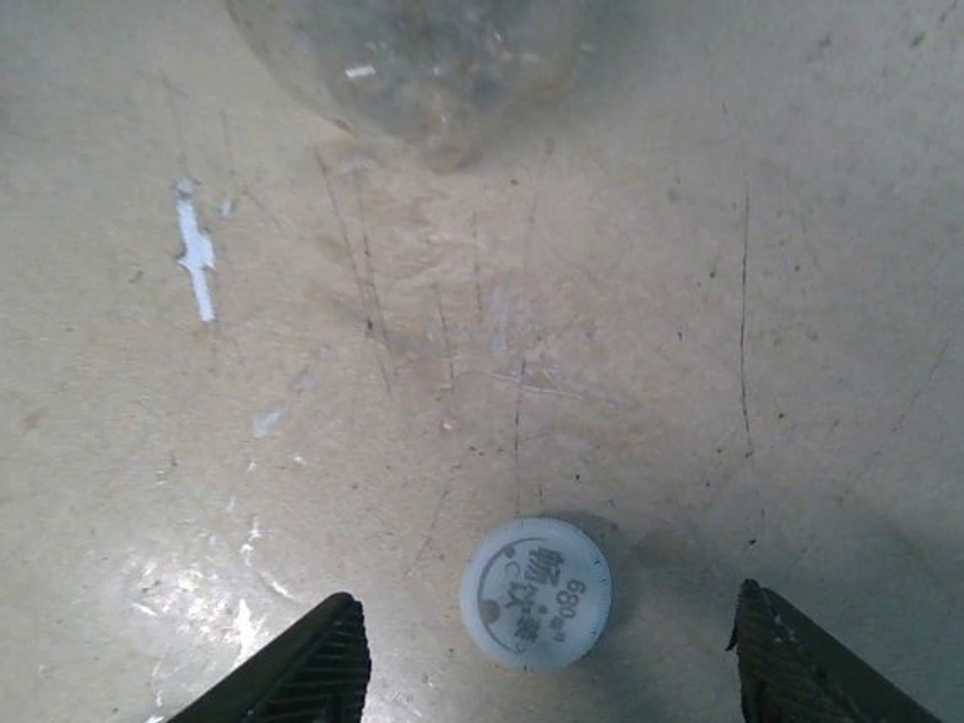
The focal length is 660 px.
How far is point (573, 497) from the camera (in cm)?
14.1
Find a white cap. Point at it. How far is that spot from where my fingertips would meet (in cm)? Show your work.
Where the fingertips would meet: at (550, 627), depth ≈ 9.6 cm
White cap: at (537, 578), depth ≈ 12.8 cm
Ahead = object depth − fingertip depth = 12.8 − 9.6 = 3.2 cm
Right of the fingertips ≈ -0.2 cm
Down from the fingertips ≈ 0.2 cm
Total distance = √(ahead² + right² + down²) = √(3.2² + (-0.2)² + 0.2²) = 3.2 cm
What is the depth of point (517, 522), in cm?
13.4
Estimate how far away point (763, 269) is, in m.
0.147
